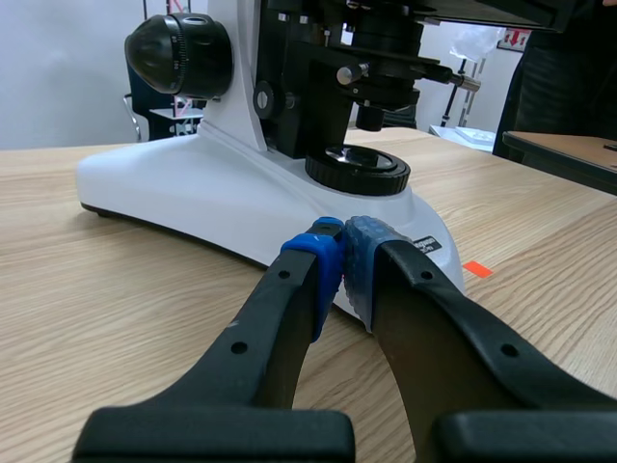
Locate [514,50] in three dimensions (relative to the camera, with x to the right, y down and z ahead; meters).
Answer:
(1.308, -1.215, 2.424)

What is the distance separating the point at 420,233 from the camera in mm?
217

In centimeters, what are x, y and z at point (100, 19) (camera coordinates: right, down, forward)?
(-62.3, -64.6, 110.6)

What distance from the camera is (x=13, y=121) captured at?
3.438 ft

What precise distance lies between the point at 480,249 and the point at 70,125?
4.145 feet

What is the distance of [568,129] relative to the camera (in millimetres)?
1214

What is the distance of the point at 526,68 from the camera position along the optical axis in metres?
1.26

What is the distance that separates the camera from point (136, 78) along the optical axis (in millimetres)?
1115

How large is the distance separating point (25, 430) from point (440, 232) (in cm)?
21.7

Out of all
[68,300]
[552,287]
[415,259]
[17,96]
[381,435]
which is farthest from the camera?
[17,96]

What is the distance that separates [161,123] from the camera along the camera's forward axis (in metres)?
1.13

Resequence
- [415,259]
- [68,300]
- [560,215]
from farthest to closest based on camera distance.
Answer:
[560,215]
[68,300]
[415,259]

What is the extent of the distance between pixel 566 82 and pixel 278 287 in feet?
4.76

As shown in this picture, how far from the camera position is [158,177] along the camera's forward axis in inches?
10.27

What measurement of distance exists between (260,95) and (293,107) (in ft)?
0.07

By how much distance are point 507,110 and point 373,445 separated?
58.45 inches

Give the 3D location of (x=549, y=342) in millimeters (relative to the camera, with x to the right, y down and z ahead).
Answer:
(152, 67, 240)

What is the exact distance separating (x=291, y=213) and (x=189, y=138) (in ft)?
0.44

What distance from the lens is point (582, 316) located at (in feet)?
0.89

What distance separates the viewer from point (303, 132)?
0.798 ft

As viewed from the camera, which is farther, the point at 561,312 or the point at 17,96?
the point at 17,96

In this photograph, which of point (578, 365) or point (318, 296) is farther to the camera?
point (578, 365)

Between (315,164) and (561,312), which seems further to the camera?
(561,312)
